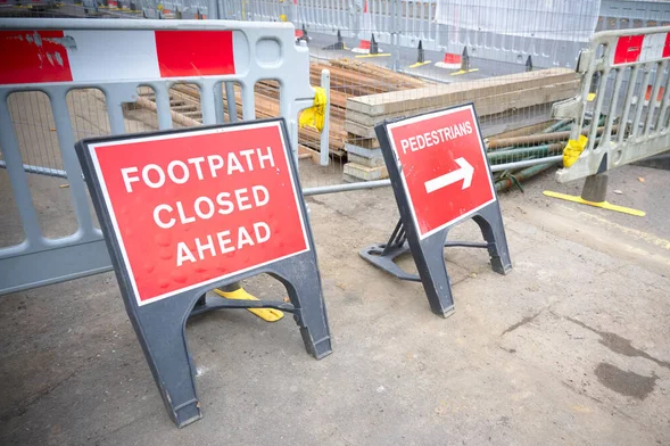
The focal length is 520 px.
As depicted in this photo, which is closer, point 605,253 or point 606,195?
point 605,253

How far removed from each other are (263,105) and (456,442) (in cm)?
493

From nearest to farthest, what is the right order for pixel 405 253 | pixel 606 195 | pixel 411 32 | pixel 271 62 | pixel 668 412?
pixel 668 412, pixel 271 62, pixel 405 253, pixel 606 195, pixel 411 32

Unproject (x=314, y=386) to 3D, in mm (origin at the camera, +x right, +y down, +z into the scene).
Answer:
(-108, 857, 2751)

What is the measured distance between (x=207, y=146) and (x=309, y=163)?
11.6 feet

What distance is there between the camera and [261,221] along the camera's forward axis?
9.26 feet

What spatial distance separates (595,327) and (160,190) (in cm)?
273

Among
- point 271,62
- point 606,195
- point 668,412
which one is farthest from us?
point 606,195

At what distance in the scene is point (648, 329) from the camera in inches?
130

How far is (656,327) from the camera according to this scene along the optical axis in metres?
3.33

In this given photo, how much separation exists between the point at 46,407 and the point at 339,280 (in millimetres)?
1978

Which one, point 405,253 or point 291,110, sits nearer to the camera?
point 291,110

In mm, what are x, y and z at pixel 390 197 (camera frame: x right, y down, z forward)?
(573, -263, 5393)

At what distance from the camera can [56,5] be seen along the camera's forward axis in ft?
32.4

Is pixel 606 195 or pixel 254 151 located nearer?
pixel 254 151

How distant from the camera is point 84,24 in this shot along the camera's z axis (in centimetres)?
265

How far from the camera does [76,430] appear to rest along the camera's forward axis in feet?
7.94

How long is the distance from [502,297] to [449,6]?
238 inches

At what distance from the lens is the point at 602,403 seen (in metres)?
2.67

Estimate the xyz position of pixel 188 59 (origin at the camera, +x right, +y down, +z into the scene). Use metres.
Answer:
(-0.84, -0.93, 2.99)

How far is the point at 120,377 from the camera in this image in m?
2.78

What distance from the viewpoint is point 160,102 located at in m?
3.08

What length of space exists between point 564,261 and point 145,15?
10873 millimetres
